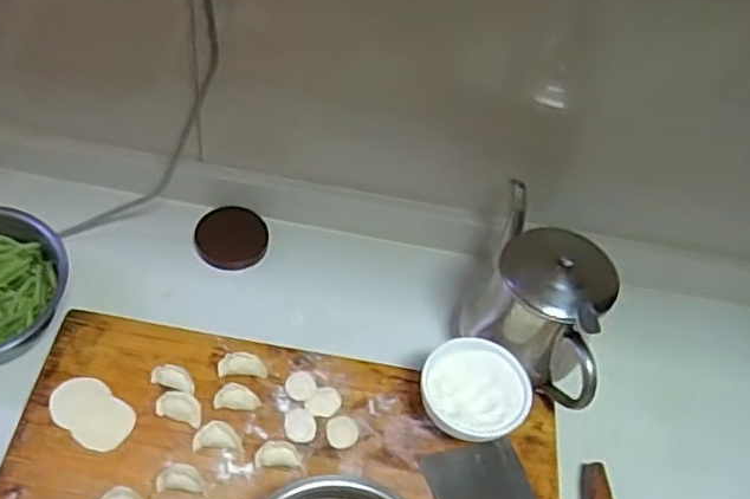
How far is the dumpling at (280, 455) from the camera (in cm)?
63.4
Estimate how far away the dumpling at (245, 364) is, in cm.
68.0
